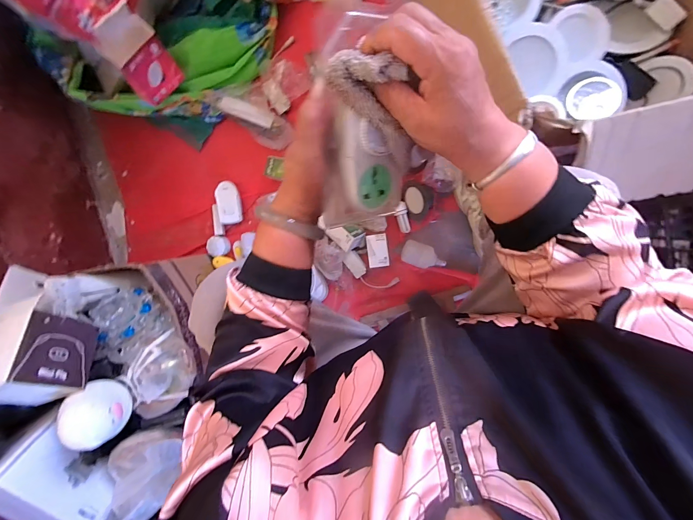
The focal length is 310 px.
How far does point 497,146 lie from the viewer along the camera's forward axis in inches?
9.13

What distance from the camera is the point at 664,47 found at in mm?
553

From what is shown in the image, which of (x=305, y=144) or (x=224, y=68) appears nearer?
(x=305, y=144)

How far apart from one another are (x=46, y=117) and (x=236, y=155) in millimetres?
490

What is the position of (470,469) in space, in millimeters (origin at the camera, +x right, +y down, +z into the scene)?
(75, 127, 186)

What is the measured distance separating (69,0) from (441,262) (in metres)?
0.941

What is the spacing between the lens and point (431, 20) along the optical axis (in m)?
0.209

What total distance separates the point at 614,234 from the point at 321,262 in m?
0.612

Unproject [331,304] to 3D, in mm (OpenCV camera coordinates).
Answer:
(-42, 121, 832)

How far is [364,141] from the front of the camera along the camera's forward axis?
0.260 m

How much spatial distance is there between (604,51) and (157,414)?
105.9 centimetres

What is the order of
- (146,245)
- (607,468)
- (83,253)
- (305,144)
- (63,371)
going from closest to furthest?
(607,468) < (305,144) < (63,371) < (83,253) < (146,245)

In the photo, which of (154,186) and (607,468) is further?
(154,186)

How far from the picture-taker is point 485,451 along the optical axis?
191 millimetres

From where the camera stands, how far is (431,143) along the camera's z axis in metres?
0.235

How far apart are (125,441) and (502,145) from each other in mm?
734

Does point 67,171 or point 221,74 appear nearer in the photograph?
point 221,74

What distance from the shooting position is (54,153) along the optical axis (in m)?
0.815

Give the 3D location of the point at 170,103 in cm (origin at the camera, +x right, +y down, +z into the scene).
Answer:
(-42.6, -37.7, 74.4)

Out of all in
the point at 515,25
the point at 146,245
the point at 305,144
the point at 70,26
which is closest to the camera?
the point at 305,144

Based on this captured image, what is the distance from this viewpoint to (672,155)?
0.436 m

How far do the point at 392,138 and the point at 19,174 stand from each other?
0.938 m

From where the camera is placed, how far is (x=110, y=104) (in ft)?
2.360
